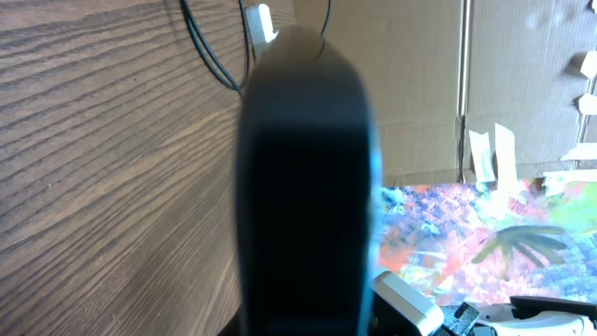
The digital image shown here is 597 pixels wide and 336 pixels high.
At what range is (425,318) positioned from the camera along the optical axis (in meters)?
0.170

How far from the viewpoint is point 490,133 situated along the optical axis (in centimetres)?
86.2

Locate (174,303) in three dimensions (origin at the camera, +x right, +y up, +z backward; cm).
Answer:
(-10.6, -11.6, -25.8)

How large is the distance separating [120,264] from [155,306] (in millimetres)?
51

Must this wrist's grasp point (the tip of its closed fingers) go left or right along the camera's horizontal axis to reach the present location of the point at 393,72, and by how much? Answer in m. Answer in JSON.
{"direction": "right", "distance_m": 0.262}

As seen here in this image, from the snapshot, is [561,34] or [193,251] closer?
[193,251]

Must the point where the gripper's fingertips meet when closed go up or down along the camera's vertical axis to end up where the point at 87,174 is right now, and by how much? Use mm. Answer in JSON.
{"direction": "up", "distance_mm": 31}

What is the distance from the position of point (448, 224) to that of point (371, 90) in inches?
21.07

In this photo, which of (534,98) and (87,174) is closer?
(87,174)

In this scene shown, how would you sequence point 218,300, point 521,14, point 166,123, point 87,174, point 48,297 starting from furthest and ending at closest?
point 521,14
point 218,300
point 166,123
point 87,174
point 48,297

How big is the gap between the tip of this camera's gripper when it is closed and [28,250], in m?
0.150

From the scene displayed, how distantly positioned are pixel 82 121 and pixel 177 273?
0.481 feet

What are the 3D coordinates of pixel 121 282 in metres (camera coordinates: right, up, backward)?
(-0.122, -0.078, -0.207)

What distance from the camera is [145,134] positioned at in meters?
0.239

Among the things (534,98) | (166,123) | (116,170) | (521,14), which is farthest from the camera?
(534,98)

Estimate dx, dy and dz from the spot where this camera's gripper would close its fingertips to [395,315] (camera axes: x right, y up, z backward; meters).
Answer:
(0.057, -0.052, -0.081)

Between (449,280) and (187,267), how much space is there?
44.05 inches

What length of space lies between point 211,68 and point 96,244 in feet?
0.742

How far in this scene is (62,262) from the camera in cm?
17.0

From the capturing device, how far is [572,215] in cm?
92.7

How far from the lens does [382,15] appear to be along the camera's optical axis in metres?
0.786

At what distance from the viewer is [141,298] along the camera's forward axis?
22.2cm

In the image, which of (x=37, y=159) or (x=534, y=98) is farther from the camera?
(x=534, y=98)

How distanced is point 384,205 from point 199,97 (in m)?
0.853

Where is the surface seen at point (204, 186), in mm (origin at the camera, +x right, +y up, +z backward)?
(-99, -18, -318)

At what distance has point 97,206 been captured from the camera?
193mm

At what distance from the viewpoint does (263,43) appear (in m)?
0.479
